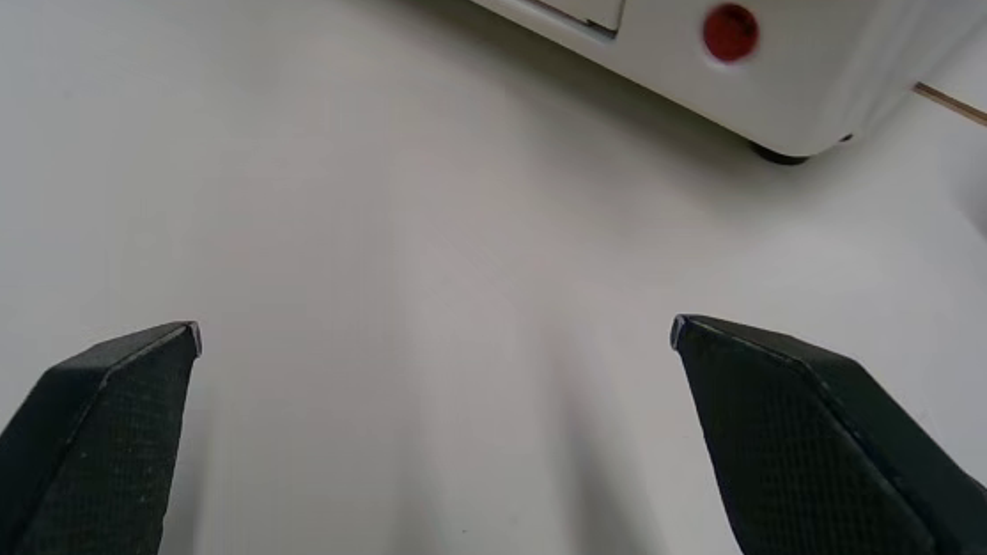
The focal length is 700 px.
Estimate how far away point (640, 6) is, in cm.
18.1
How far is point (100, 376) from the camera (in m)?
0.074
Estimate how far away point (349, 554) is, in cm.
13.7
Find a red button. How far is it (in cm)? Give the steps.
Pixel: (730, 32)
Edges: (710, 12), (750, 52)
Apparent span = √((750 - 710)² + (52 - 12)²) = 57 px
Actual span ≈ 1.4 cm
Distance from the camera = focal length · actual span / apparent span = 700 · 1.4 / 57 = 17.2 cm
